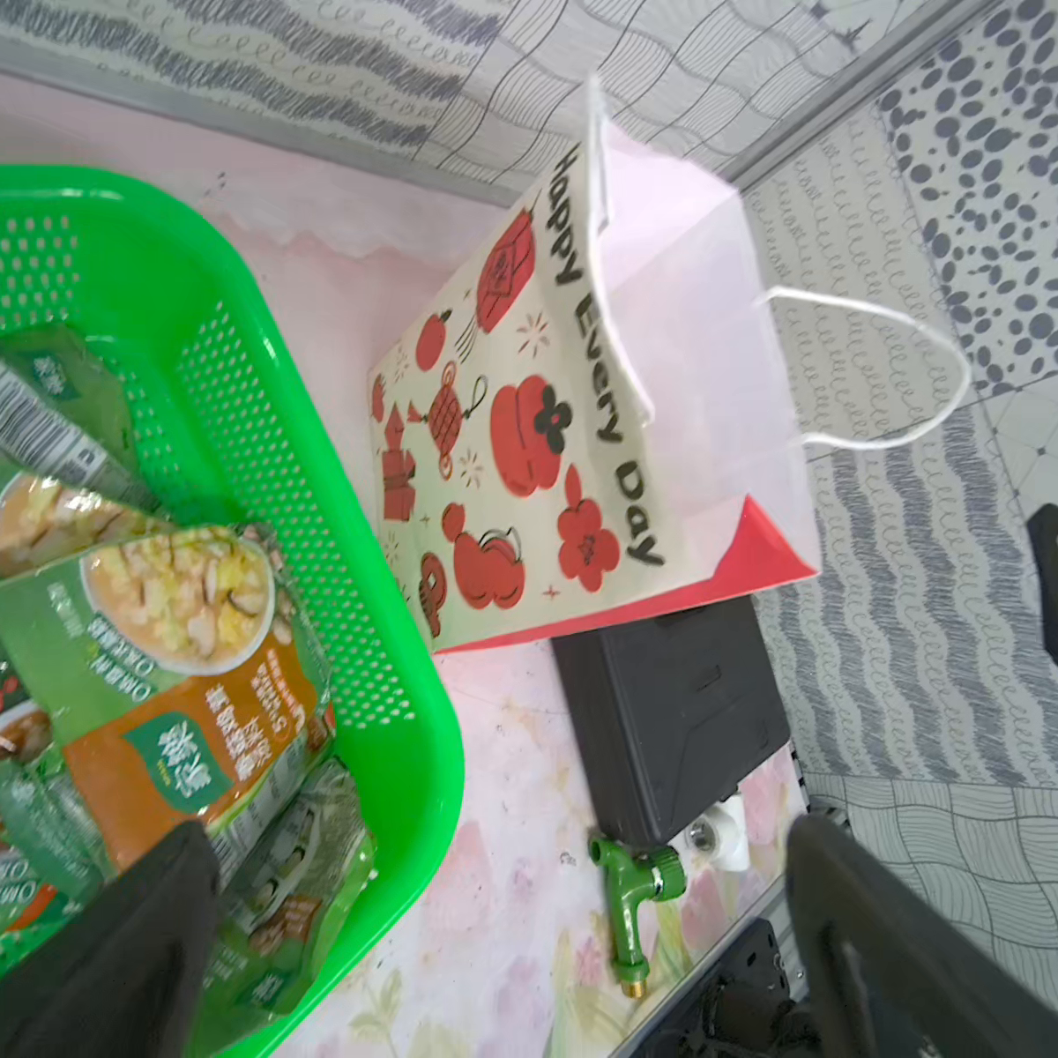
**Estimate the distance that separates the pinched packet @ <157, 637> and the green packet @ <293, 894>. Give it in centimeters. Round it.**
13 cm.

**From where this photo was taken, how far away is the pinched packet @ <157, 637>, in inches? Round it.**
11 in.

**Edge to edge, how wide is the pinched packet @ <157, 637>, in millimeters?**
131 mm.

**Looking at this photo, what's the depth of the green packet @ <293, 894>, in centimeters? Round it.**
27 cm.

